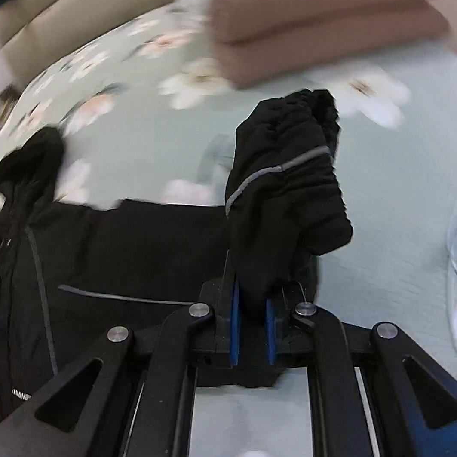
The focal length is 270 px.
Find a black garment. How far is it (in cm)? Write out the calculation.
Position in the image: (289, 212)
Opposite edges: (227, 211), (341, 196)
Size in the image = √((341 − 227)² + (211 − 196)²) = 115 px
True size ≈ 5.0 cm
Depth = focal length × true size / size in the image = 270 × 5.0 / 115 = 11.7 cm
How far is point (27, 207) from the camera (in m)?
0.410
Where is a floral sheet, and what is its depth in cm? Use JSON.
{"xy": [142, 103], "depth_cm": 56.6}
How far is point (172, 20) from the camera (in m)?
0.935
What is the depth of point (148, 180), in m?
0.414
